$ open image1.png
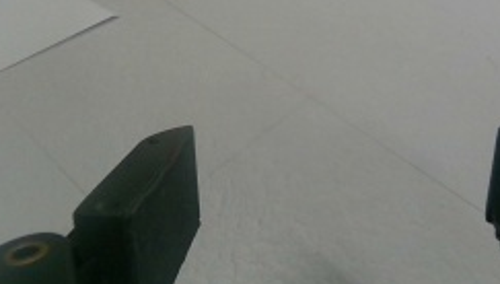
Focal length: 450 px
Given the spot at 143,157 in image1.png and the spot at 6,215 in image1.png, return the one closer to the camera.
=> the spot at 143,157 in image1.png
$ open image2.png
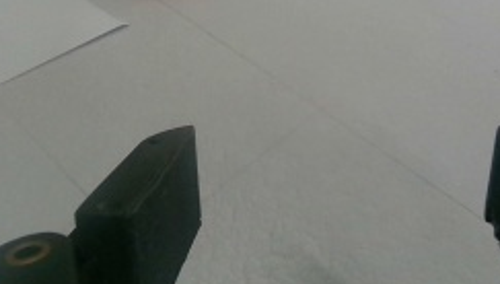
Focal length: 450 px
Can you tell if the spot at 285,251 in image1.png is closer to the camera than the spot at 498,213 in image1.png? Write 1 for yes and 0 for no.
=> 0
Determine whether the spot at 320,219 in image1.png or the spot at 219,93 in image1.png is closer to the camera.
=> the spot at 320,219 in image1.png
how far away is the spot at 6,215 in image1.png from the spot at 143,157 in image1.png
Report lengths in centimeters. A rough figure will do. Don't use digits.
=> nine centimetres
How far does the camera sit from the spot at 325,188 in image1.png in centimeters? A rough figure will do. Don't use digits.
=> sixteen centimetres
